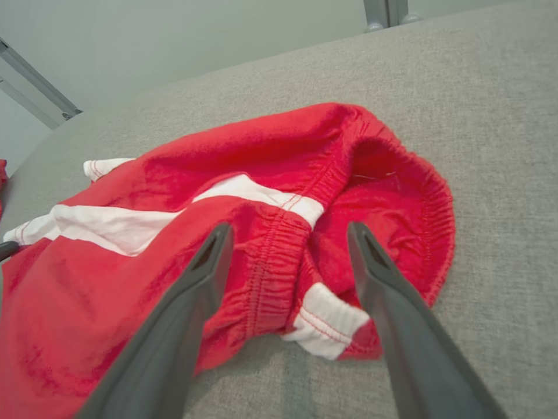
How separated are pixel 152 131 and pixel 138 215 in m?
0.176

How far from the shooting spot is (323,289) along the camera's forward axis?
0.362 feet

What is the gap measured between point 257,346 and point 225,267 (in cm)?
7.2

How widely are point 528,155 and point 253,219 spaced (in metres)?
0.146

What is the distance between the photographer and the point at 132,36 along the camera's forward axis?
686 millimetres

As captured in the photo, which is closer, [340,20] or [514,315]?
[514,315]

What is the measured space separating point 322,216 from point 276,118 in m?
0.062

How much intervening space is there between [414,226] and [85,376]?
170mm

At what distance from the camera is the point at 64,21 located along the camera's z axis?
0.689 metres

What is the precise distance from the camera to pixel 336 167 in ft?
0.529

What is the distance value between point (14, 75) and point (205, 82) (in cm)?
82.9

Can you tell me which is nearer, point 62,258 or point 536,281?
point 536,281

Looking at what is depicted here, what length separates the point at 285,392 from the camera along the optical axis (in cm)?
13.1

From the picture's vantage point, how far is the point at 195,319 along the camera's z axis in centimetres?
7.4

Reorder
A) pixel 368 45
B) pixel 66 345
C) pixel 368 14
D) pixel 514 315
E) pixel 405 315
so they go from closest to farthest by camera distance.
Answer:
pixel 405 315
pixel 514 315
pixel 66 345
pixel 368 45
pixel 368 14

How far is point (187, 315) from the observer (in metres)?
0.071

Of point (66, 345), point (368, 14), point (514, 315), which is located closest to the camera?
point (514, 315)

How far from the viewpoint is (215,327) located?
116 millimetres

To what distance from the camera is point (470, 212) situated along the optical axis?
140 millimetres

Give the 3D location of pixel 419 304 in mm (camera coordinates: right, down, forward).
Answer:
(36, 24, 73)

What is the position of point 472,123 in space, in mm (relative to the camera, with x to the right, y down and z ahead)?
(116, -52, 169)

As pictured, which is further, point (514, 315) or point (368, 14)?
point (368, 14)

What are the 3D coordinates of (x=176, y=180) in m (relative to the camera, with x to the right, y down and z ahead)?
(-0.064, -0.018, 0.180)
